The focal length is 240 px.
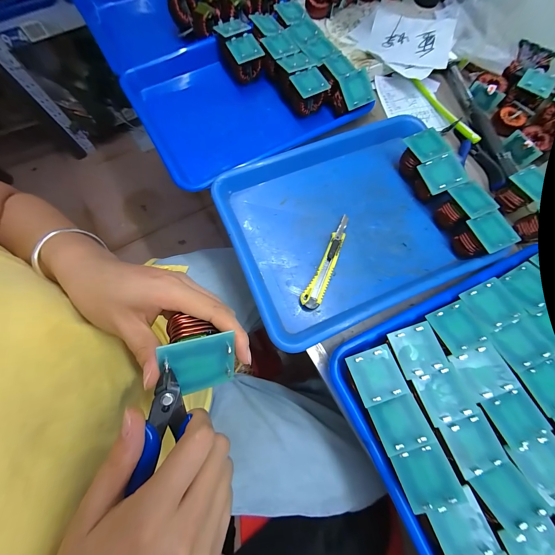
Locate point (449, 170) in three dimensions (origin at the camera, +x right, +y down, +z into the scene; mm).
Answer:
(225, -140, 308)

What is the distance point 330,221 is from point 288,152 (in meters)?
0.11

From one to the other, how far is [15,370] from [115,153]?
1614mm

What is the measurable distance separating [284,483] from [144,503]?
0.890 feet

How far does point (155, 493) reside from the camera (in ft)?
0.38

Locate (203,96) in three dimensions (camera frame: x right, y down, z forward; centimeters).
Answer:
(-13.1, -32.3, 42.1)

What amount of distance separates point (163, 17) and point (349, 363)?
0.78 m

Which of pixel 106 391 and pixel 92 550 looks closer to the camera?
pixel 92 550

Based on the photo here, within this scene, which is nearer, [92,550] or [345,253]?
[92,550]

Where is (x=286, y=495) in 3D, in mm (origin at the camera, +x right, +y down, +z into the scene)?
(12, 290, 314)

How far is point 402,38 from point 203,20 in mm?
336

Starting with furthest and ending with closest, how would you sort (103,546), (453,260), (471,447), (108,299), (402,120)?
(402,120), (453,260), (471,447), (108,299), (103,546)

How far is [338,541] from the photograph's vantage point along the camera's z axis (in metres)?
0.36

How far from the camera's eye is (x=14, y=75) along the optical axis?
920mm

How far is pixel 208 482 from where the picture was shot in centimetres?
13.5

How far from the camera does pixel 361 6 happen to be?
44.1 centimetres

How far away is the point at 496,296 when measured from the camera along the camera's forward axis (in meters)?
0.26

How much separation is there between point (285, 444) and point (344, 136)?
17.71 inches

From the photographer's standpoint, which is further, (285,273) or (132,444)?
(285,273)

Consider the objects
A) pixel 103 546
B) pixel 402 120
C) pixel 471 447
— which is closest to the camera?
pixel 103 546

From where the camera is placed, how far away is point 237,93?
40.9 cm

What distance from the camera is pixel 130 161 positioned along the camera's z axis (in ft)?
4.37

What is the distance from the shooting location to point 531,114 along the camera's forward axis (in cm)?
37.8
